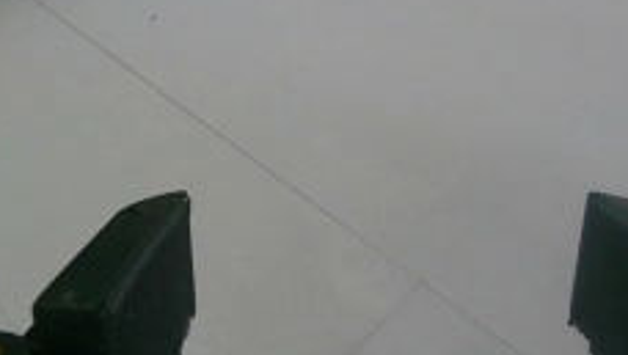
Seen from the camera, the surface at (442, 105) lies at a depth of 22 centimeters.
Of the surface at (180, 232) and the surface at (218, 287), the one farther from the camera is the surface at (218, 287).
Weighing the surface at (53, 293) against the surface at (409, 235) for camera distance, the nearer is the surface at (53, 293).
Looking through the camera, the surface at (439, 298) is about 17 centimeters away.
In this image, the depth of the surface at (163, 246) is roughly 9 centimeters.
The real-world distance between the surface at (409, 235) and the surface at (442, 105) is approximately 6 centimeters.
